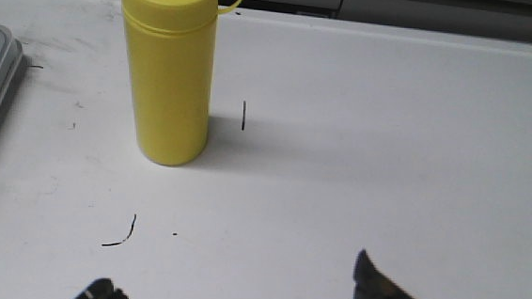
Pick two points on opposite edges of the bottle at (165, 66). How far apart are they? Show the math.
Physical span ≈ 5.7 cm
Opposite edges: (130, 66), (211, 66)
Span in the image = 211 - 130 = 81 px
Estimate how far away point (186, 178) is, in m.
0.401
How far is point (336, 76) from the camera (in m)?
0.491
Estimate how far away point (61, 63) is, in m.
0.461
